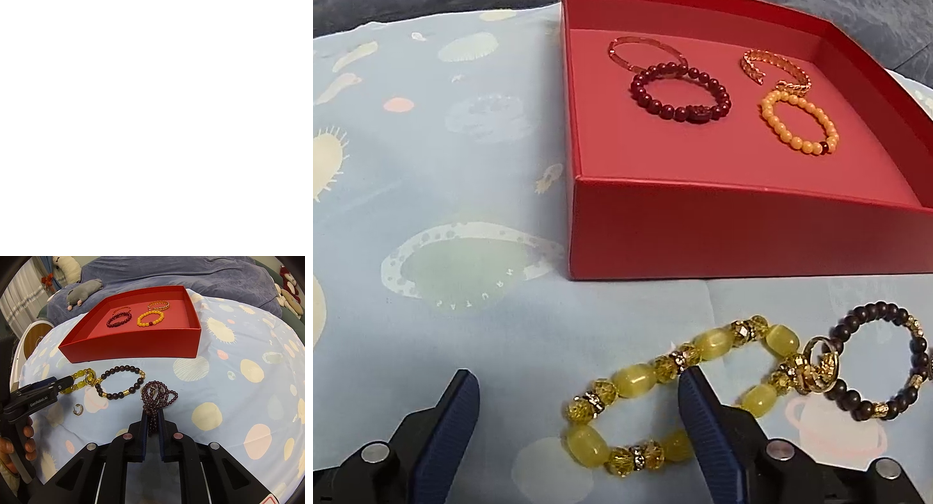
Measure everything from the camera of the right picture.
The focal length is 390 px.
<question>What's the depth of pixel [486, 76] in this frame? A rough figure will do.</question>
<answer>The depth is 22 cm.</answer>
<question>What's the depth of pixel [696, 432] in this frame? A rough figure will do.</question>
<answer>The depth is 10 cm.</answer>
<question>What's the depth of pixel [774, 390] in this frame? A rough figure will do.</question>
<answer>The depth is 13 cm.</answer>
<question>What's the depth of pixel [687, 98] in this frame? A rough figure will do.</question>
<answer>The depth is 23 cm.</answer>
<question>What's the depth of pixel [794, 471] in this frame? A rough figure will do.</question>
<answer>The depth is 7 cm.</answer>
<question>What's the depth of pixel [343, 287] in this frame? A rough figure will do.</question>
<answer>The depth is 13 cm.</answer>
